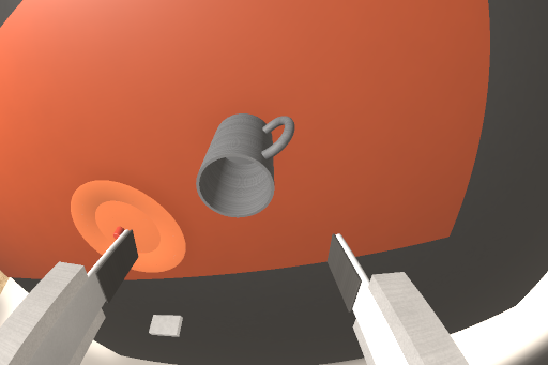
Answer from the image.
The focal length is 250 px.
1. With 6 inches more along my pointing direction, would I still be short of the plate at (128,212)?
yes
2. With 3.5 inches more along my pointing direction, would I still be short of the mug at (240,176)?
yes
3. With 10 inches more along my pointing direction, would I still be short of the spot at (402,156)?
no
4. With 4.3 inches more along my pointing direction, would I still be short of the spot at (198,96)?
yes
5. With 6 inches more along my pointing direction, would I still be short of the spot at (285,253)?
yes
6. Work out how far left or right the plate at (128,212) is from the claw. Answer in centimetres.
20.7 to the left
